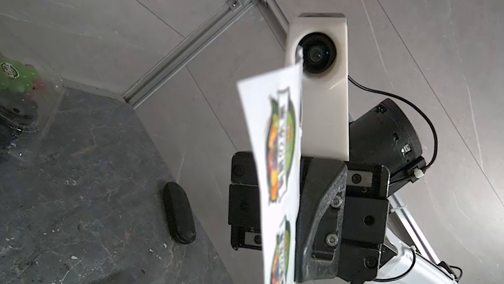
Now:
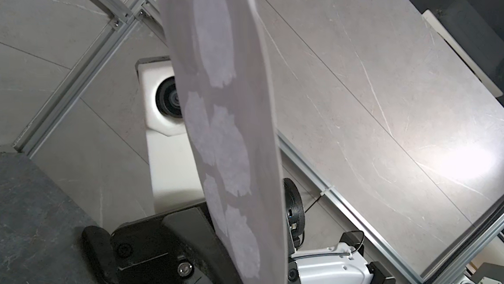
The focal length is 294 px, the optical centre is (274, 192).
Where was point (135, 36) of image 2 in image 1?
[247, 18]
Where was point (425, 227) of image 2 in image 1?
[496, 276]
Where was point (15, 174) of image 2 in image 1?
[122, 121]
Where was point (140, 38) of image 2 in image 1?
[250, 21]
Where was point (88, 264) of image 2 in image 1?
[165, 215]
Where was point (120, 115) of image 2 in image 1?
[217, 88]
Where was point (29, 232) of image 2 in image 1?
[126, 173]
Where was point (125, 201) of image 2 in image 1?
[202, 168]
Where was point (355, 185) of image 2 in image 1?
[429, 211]
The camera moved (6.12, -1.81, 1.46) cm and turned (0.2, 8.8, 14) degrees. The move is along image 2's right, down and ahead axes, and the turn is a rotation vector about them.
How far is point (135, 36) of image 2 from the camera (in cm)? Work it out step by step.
In image 1: (247, 18)
Lens distortion: small, but non-square pixels can throw off triangulation
Depth by eye ≈ 76.1 cm
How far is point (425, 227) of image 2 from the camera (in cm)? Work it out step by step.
In image 1: (496, 276)
Lens distortion: small, but non-square pixels can throw off triangulation
Depth by eye ≈ 81.2 cm
